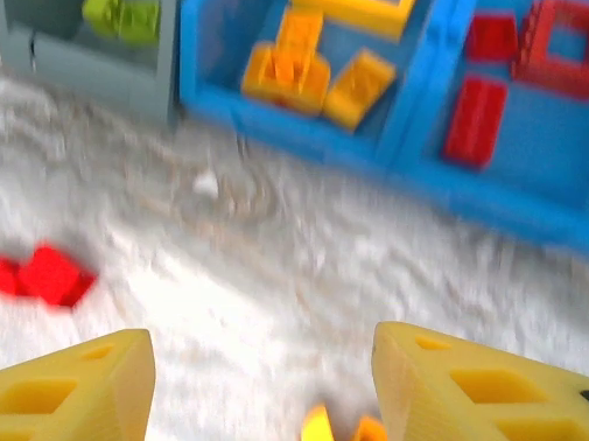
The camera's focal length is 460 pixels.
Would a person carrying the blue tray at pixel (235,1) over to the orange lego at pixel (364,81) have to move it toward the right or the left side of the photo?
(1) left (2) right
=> (2) right
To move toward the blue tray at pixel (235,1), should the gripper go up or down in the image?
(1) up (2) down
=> (1) up
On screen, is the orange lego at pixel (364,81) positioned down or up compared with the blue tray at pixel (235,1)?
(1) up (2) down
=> (2) down
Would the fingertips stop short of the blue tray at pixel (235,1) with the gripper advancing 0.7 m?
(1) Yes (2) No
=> (2) No
